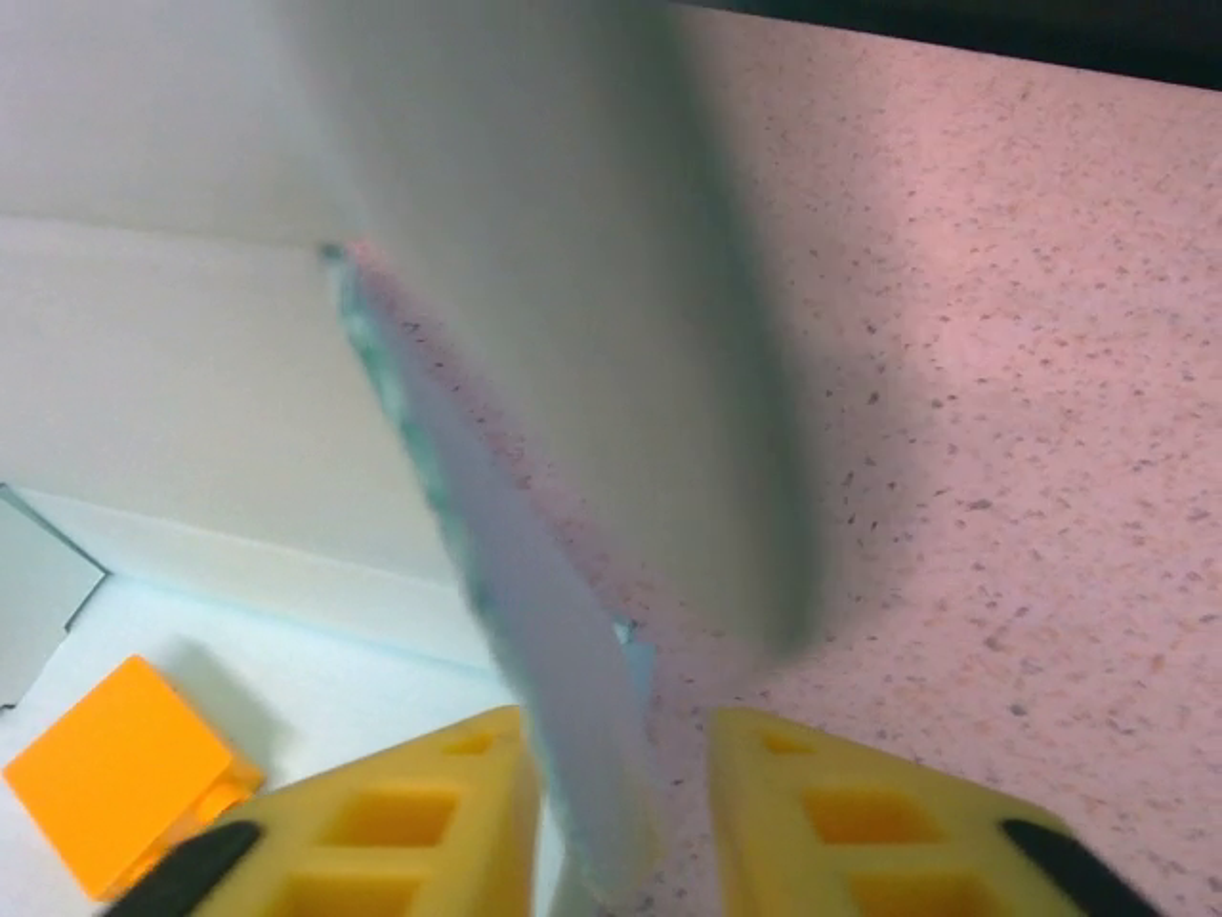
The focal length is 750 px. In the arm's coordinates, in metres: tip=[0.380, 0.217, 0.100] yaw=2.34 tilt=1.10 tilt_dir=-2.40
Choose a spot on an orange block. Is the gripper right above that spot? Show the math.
Orange block: at (125, 772)
Where the gripper would land: (602, 862)
Offset right in the picture ≈ -0.096 m
Offset up in the picture ≈ 0.012 m
Picture right, in the arm's axes = (cos(yaw), sin(yaw)) = (cos(2.34), sin(2.34)) = (-0.696, 0.718)
Picture up, in the arm's axes = (-sin(yaw), cos(yaw)) = (-0.718, -0.696)
Move = offset right * picture right + offset up * picture up = -0.096 * (-0.696, 0.718) + 0.012 * (-0.718, -0.696) = (0.058, -0.077) m
New position = tip + move = (0.380, 0.217) + (0.058, -0.077) = (0.438, 0.140) m
Distance to move = sqrt(0.058^2 + (-0.077)^2) = 0.096 m
Lined up (within 0.02 m)? 0.096 >= 0.02, so no
